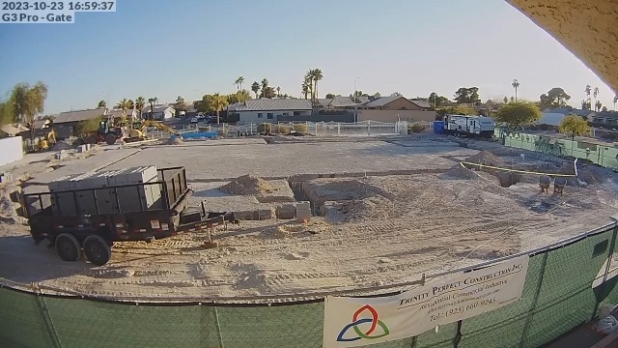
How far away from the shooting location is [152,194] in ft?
37.0

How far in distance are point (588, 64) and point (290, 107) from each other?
71062 millimetres

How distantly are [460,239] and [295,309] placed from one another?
969cm

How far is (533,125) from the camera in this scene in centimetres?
6144

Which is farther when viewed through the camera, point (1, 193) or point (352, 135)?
point (352, 135)

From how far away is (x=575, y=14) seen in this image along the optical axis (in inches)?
61.1

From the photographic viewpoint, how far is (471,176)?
21.8 meters

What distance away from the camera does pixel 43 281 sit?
33.0ft

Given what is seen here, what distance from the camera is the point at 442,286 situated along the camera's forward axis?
4316 millimetres

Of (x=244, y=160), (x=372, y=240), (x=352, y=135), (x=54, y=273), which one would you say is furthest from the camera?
(x=352, y=135)

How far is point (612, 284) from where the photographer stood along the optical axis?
6.25 m

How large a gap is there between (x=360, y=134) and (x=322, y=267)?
1645 inches

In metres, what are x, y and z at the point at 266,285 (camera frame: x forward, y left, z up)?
(9.57, 0.94, -2.43)

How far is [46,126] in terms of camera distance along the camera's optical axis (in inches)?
2648

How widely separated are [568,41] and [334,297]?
2.90 meters

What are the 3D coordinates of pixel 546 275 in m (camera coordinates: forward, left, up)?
(5.14, -2.77, -1.19)

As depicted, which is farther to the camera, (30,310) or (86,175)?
(86,175)

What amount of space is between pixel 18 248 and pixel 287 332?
37.3ft

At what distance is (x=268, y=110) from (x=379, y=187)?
53.8 m

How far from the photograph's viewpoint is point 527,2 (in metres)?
1.67

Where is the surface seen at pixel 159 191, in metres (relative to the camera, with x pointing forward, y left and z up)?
(11.81, 4.01, -0.48)

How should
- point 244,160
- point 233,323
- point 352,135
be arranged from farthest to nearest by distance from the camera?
point 352,135
point 244,160
point 233,323

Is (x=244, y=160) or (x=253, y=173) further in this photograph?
(x=244, y=160)
